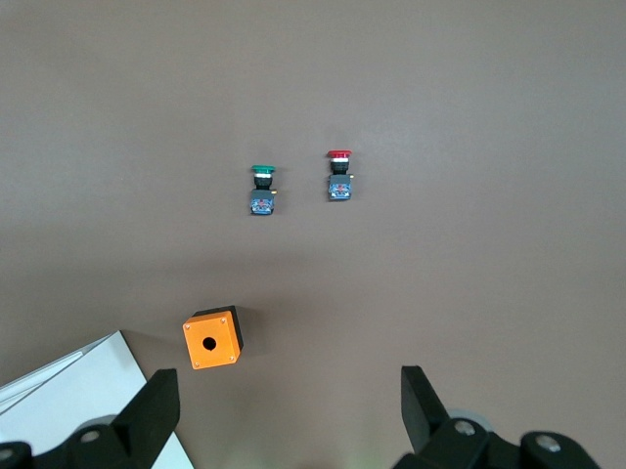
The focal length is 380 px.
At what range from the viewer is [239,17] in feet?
1.955

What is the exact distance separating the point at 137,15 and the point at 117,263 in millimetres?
409

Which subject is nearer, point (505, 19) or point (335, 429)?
point (505, 19)

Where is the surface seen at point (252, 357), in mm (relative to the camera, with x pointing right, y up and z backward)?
(-111, -216, -672)

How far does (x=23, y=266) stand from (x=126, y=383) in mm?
278

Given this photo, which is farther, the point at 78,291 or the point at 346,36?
the point at 78,291

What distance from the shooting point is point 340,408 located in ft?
2.238

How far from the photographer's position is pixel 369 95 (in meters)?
0.609

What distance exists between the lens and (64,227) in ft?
2.124

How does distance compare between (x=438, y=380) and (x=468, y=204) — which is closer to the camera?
(x=468, y=204)

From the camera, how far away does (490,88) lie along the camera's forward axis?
604 millimetres

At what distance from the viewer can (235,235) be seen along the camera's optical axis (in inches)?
25.35

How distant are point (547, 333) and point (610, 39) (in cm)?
48.7

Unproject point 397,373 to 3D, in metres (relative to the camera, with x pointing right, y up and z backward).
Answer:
(0.146, -0.245, -0.671)

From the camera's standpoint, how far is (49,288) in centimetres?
66.2

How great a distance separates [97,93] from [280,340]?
51.6 cm

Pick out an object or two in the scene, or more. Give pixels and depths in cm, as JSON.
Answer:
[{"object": "cabinet", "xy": [69, 391], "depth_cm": 50.0}]

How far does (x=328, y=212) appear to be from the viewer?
2.086 feet
